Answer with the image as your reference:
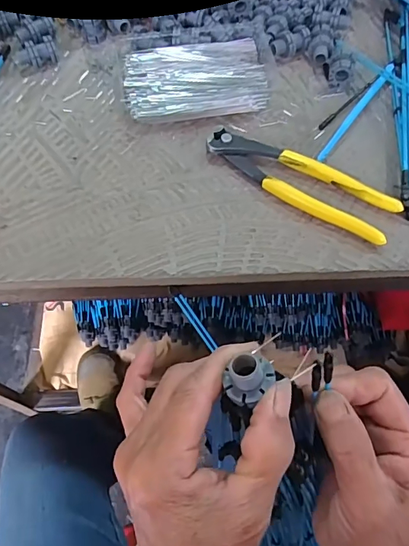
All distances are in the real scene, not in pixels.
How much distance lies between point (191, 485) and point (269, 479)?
33 millimetres

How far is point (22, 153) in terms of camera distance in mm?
384

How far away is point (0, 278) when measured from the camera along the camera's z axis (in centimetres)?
32.9

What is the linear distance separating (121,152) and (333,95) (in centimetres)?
20.8

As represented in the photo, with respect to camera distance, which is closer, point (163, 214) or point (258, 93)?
point (163, 214)

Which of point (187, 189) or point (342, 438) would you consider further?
point (187, 189)

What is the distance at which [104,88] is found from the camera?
0.423 metres

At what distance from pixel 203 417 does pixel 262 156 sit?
0.818 ft

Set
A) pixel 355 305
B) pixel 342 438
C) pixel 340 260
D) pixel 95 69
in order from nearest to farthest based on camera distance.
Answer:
pixel 342 438 → pixel 340 260 → pixel 95 69 → pixel 355 305

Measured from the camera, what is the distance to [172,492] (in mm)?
179

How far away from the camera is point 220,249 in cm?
34.3

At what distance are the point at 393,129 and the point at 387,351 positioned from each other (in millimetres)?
635

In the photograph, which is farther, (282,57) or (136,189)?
(282,57)

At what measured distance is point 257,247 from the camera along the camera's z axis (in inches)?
13.54

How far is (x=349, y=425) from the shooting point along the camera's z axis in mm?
215

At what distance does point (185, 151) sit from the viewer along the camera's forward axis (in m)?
0.386

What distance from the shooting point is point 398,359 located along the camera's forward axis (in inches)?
35.86

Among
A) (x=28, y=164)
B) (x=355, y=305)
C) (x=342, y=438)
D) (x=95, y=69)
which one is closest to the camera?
(x=342, y=438)

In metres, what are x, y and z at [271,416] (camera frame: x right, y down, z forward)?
(0.029, 0.062, 0.189)

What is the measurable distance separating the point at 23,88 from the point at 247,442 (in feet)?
1.285

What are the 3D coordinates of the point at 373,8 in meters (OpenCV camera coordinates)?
(0.180, -0.282, 0.467)

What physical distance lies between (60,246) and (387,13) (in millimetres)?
418

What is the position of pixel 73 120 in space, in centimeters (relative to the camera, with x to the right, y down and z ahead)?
(-12.0, -14.1, 40.3)
